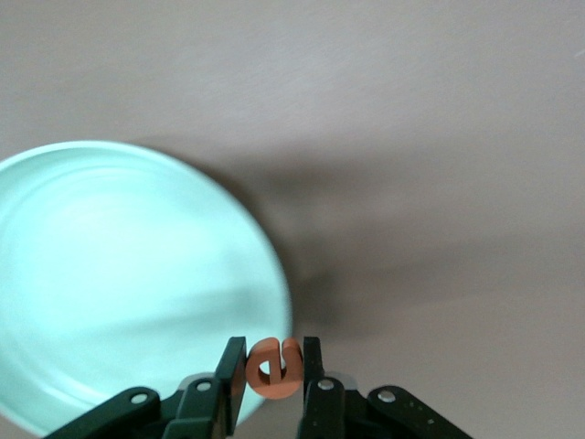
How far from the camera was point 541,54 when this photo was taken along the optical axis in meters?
0.19

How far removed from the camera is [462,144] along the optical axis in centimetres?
20.0

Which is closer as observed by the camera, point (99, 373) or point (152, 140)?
point (152, 140)

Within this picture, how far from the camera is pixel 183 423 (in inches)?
3.57

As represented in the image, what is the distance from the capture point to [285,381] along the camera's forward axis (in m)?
0.15

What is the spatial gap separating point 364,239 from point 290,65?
107 millimetres

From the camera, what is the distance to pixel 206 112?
194mm

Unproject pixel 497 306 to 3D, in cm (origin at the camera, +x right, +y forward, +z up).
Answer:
(13.0, 22.6, -5.4)

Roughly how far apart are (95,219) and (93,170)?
3.0 centimetres

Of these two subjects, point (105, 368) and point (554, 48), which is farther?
point (105, 368)

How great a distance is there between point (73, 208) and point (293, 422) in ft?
0.66

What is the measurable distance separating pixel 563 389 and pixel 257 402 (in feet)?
0.69

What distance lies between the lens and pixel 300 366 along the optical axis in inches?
5.81

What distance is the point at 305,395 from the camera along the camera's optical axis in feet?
0.41

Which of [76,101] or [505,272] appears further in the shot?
[505,272]

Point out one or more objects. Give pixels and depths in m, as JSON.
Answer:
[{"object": "green plate", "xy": [119, 283], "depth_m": 0.216}]

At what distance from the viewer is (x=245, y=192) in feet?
0.68

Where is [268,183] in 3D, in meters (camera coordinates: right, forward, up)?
(-0.016, 0.205, 0.023)
